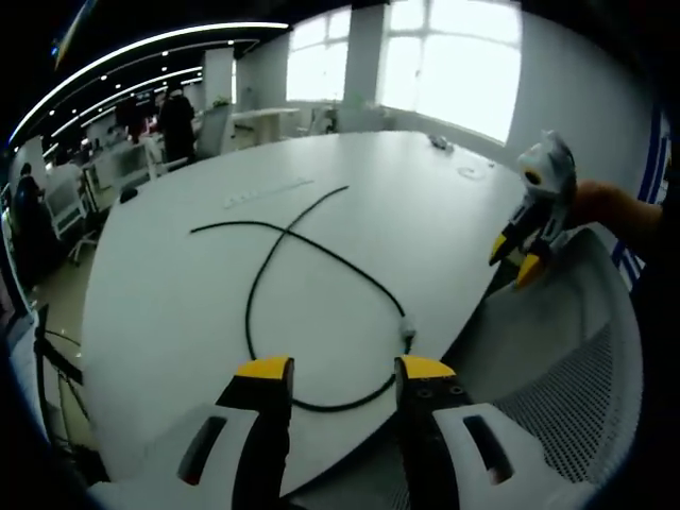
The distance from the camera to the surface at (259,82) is 154in.
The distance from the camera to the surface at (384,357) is 11in.
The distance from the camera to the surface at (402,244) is 18in.
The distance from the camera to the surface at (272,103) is 156in.
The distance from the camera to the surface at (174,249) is 16in.
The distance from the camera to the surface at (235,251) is 16in.
